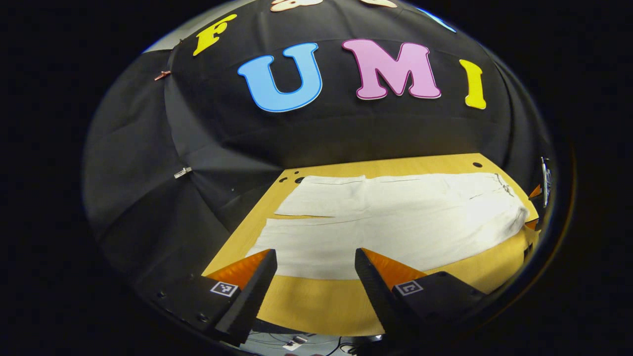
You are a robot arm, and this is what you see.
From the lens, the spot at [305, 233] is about 16.4 inches away.
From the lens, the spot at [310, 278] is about 11.1 inches away.
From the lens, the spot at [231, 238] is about 18.1 inches away.
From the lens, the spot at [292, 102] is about 21.0 inches away.
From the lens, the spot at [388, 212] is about 15.4 inches away.
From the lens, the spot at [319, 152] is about 28.2 inches away.
